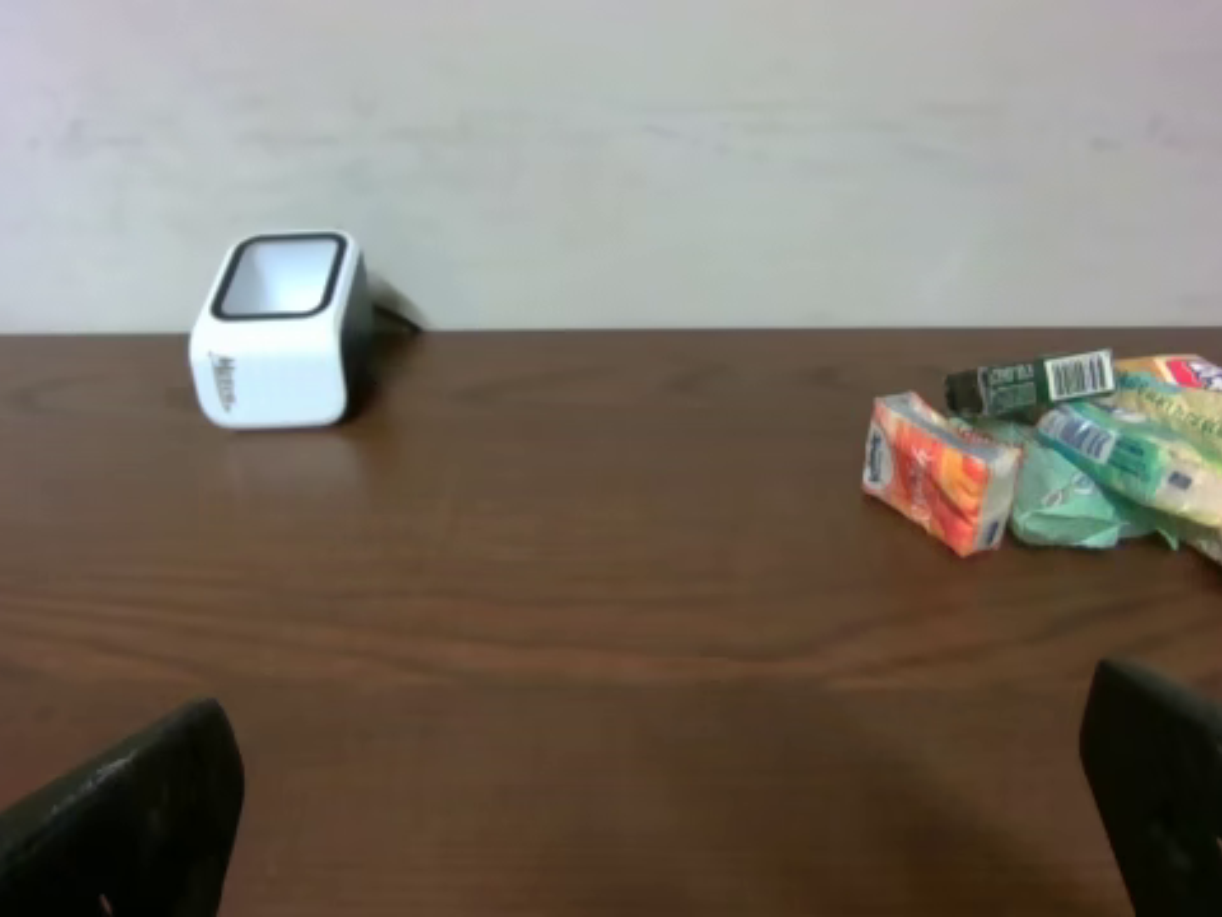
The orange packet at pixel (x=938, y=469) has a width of 71 mm.
